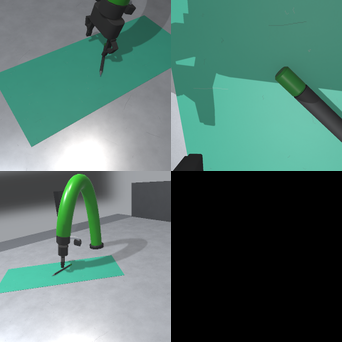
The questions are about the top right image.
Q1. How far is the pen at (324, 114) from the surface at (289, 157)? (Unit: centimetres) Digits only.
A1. 3.9

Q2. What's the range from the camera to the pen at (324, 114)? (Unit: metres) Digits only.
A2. 0.114

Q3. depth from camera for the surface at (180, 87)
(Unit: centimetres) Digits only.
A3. 13.1

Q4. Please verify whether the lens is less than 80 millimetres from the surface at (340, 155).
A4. no

